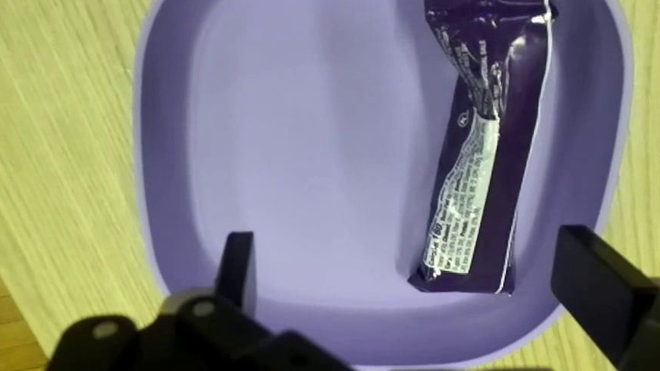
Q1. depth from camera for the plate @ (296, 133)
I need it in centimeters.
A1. 23.9

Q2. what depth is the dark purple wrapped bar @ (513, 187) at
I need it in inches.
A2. 8.5

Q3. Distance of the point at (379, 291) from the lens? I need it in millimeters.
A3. 266

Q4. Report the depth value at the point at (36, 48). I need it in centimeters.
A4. 22.5

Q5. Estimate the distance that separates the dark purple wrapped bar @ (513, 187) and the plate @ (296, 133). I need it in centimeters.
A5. 9.0

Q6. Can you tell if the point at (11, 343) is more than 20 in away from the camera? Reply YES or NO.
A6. YES.

